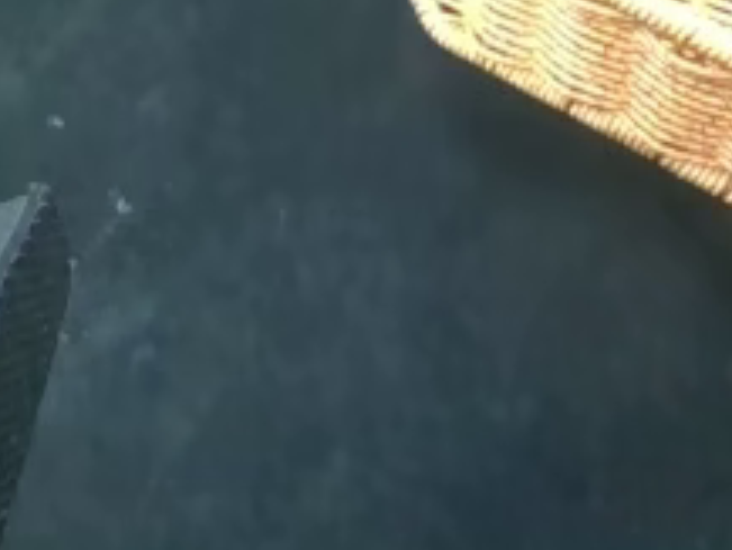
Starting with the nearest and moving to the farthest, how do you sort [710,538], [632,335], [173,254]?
[710,538] → [632,335] → [173,254]

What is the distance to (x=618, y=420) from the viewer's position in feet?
1.01

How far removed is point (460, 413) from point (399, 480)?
26 mm

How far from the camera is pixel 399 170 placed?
1.132 feet

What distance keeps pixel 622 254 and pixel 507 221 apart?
0.118ft

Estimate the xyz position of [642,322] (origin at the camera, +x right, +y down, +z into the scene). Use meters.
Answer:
(0.081, 0.014, 0.319)

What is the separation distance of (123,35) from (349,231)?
0.355ft

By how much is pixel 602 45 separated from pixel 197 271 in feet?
0.45

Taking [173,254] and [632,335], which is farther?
[173,254]

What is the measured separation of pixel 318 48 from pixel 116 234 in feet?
0.30

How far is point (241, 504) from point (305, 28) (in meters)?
0.16

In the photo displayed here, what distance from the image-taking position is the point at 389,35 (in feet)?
1.20

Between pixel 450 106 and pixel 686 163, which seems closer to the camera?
pixel 686 163

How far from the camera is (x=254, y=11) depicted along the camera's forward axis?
373mm

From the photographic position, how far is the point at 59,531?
0.30 m

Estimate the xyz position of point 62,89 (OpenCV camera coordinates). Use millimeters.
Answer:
(-100, -61, 365)

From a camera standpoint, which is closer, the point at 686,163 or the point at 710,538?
the point at 710,538

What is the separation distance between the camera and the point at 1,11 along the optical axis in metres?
0.38

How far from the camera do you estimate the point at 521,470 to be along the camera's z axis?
303 millimetres

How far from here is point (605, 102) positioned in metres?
0.33

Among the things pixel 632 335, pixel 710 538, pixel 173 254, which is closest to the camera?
pixel 710 538

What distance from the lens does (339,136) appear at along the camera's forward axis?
351 mm

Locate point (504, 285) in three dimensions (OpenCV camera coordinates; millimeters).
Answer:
(41, 3, 326)
